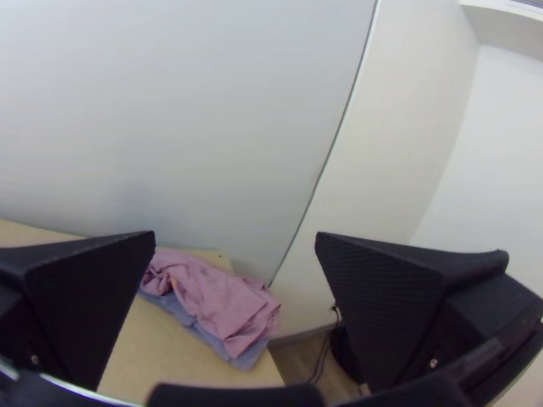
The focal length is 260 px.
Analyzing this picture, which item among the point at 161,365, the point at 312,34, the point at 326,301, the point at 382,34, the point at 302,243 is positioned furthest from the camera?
the point at 326,301

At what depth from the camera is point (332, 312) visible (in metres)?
1.48

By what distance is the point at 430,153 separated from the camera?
110.1 centimetres

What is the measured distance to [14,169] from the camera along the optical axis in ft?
1.27

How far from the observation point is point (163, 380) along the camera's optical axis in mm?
320

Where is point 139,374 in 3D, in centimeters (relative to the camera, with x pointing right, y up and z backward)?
(-19.6, -28.6, -31.1)

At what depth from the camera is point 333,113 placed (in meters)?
0.72

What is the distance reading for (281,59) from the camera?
56.8 centimetres

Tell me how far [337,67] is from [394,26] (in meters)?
0.31

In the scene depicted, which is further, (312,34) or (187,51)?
(312,34)

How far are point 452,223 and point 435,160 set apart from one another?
1.260 ft

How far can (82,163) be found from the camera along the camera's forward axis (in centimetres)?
47.4

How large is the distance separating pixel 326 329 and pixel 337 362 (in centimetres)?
25.4

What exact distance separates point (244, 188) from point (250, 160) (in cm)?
8.5

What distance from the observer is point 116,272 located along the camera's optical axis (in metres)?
0.07

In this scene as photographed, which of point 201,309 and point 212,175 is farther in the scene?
point 212,175

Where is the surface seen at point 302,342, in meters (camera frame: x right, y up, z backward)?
(0.230, -0.924, -1.535)

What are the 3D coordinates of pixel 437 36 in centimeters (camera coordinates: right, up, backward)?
(74.9, 66.6, -76.3)

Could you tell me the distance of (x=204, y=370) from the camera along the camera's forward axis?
37.1 cm

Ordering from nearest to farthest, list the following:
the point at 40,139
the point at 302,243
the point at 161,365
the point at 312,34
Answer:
the point at 161,365 → the point at 40,139 → the point at 312,34 → the point at 302,243

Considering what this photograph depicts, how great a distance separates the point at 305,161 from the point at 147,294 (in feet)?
1.82

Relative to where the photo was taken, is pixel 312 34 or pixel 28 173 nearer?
pixel 28 173

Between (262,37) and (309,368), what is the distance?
1.67m
